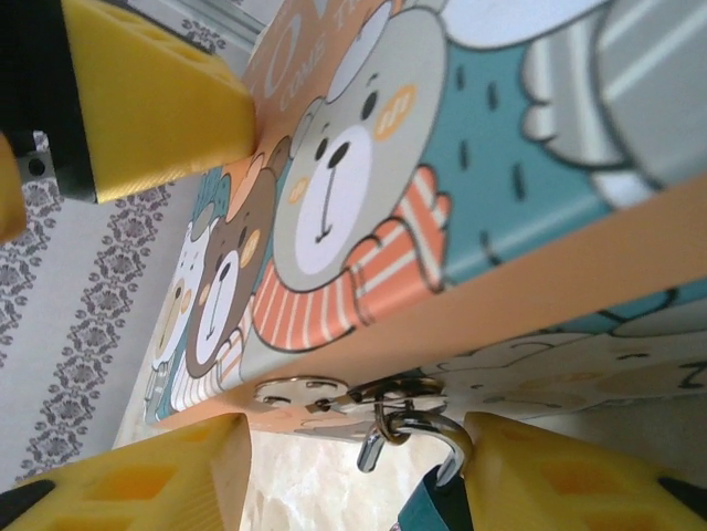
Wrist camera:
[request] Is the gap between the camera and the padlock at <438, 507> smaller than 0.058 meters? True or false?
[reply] False.
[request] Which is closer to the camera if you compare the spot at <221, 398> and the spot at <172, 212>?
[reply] It's the spot at <221, 398>.
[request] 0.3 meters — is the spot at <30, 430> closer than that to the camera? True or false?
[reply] False.
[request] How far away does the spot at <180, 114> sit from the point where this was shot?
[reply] The depth is 0.116 meters.
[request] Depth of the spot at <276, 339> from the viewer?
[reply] Depth: 0.064 meters.
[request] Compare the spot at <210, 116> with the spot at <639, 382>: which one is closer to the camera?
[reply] Looks like the spot at <639, 382>.
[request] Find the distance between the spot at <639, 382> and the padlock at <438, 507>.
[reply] Roughly 0.048 meters.
